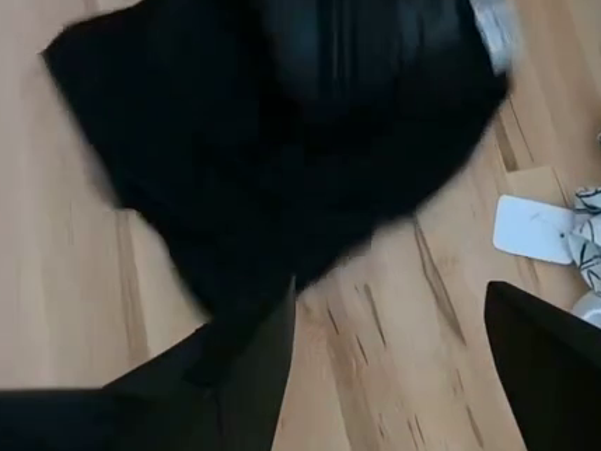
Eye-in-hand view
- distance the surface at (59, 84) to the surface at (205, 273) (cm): 13.2
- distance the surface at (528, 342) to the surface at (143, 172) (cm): 21.3
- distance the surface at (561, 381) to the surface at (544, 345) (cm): 0.7
